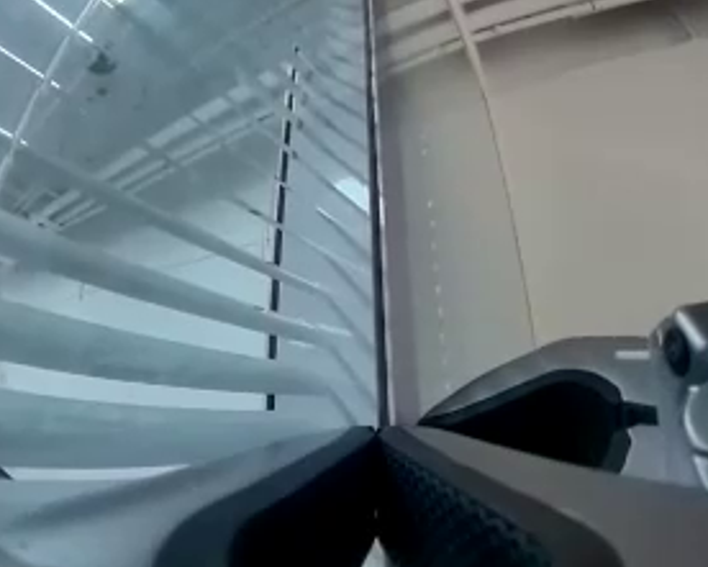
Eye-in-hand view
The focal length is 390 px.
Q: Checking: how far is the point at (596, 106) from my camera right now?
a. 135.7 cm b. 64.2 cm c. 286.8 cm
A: a. 135.7 cm
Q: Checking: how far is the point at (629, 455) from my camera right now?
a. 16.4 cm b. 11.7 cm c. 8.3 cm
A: b. 11.7 cm
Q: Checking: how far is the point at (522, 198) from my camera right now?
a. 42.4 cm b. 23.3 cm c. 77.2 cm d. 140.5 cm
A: d. 140.5 cm
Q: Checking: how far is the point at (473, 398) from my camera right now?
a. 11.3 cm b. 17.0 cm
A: b. 17.0 cm
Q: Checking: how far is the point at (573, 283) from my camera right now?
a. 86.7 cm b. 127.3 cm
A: b. 127.3 cm
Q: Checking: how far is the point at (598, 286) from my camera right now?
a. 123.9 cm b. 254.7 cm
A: a. 123.9 cm
